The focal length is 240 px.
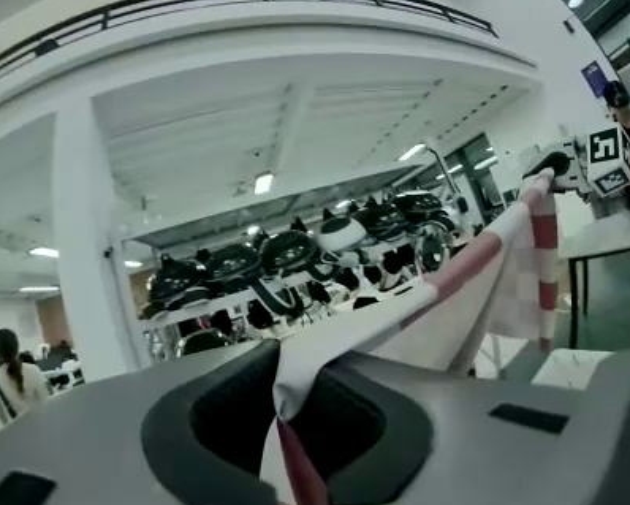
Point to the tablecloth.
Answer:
(451, 293)

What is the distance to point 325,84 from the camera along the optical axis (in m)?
1.829

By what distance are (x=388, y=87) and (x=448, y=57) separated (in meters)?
0.731

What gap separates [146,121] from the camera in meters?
1.384

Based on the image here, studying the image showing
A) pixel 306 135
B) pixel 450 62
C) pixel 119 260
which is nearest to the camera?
pixel 119 260

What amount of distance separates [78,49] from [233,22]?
0.924 metres

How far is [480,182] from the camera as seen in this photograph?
4.532 meters

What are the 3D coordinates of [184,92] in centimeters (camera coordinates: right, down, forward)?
(-73.5, -91.9, 106.4)

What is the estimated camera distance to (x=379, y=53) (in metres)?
1.307

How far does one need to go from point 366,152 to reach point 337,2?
2.824 m

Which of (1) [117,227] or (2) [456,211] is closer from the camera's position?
(1) [117,227]

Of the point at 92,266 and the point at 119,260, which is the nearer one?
the point at 92,266

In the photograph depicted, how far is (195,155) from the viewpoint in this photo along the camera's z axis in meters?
2.148

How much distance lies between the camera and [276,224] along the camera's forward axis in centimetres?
172.6

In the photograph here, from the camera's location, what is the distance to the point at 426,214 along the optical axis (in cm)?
139.1

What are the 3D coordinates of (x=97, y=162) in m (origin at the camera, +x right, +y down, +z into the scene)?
(-1.045, -0.416, 0.820)

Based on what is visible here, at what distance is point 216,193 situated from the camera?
326.7 cm

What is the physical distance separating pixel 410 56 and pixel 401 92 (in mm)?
1025
